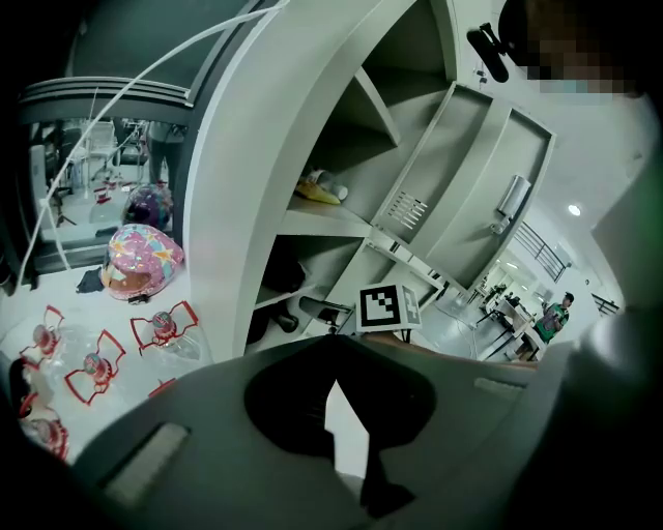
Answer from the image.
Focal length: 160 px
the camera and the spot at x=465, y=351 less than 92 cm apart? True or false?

false

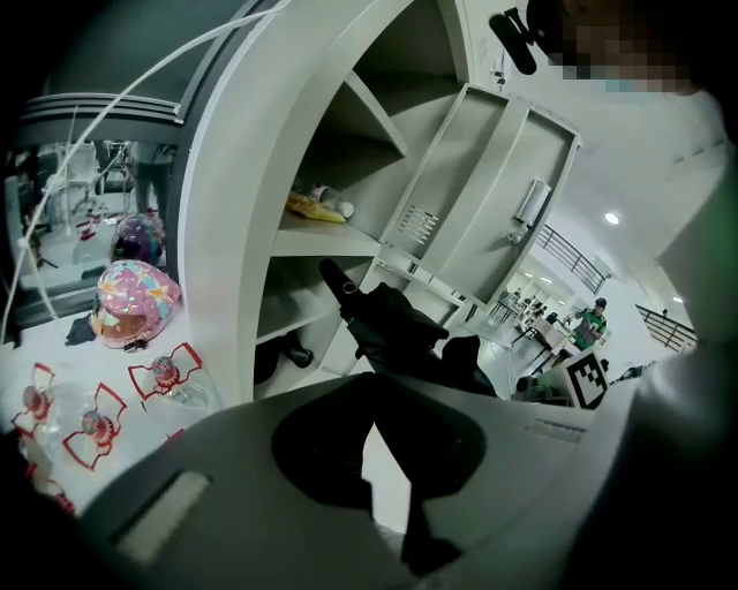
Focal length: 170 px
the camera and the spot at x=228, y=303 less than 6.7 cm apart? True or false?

false

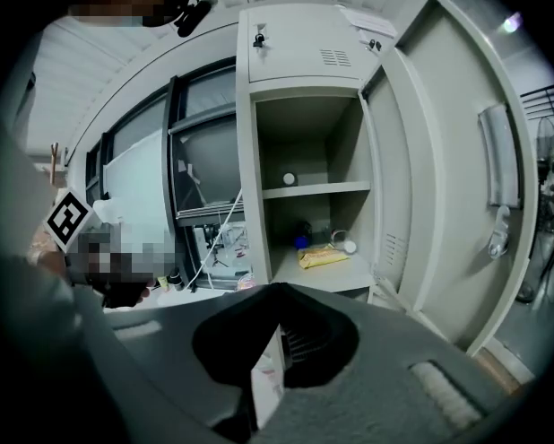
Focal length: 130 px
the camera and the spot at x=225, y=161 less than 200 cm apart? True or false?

true

